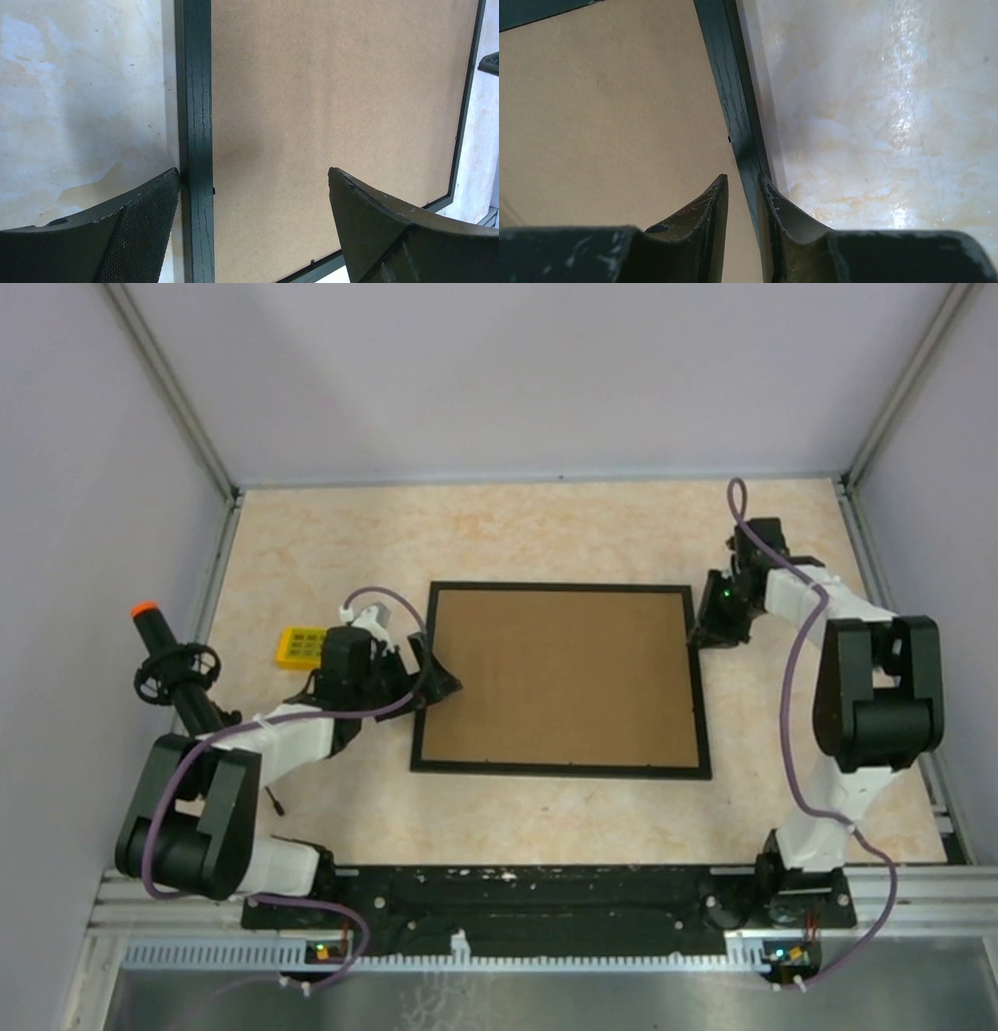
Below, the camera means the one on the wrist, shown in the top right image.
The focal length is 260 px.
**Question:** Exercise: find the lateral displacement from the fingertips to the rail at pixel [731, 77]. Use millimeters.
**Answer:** 5 millimeters left

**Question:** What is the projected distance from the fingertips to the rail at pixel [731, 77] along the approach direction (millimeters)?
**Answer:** 34 millimeters

